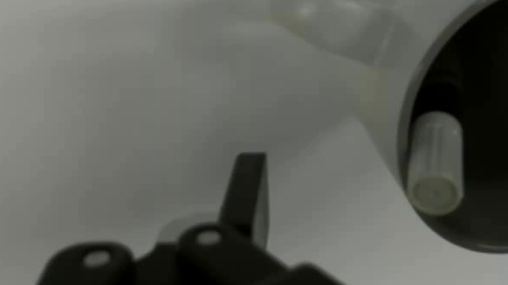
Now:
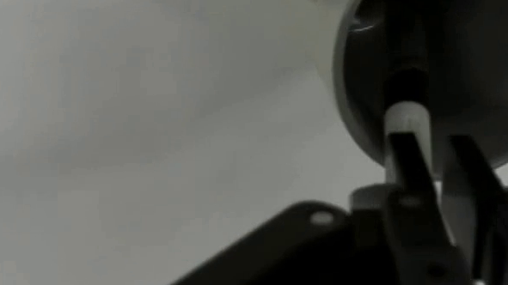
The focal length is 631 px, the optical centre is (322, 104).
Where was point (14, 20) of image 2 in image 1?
[45, 84]
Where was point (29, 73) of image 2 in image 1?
[61, 137]
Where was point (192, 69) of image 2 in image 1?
[228, 125]
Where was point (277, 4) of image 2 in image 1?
[313, 55]
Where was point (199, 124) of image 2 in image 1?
hidden
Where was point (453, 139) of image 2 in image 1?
on the gripper
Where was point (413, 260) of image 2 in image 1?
on the gripper
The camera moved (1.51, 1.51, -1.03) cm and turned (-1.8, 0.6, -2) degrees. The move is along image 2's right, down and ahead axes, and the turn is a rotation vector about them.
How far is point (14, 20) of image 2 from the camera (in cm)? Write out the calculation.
Same point in image 1: (45, 84)
Lens distortion: small
With the camera's turn undone = (45, 84) rotated by (1.8, -0.6, 2) degrees = (38, 54)
Disparity in y = 54 − 20 = 34 px
Pixels from centre = 54 − 104 = -50 px
Depth = (focal length × move down − pixels from centre × move ahead) ÷ disparity = (631 × 1.51 − (-50) × (-1.03)) ÷ 34 = (952.81 − 51.5) ÷ 34 = 901.31 ÷ 34 = 26.5 cm
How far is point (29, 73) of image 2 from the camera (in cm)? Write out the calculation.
Same point in image 1: (61, 137)
Lens distortion: small
With the camera's turn undone = (61, 137) rotated by (1.8, -0.6, 2) degrees = (53, 108)
Disparity in y = 108 − 73 = 35 px
Pixels from centre = 108 − 104 = 4 px
Depth = (focal length × move down − pixels from centre × move ahead) ÷ disparity = (631 × 1.51 − 4 × (-1.03)) ÷ 35 = (952.81 − (-4.12)) ÷ 35 = 956.93 ÷ 35 = 27.3 cm
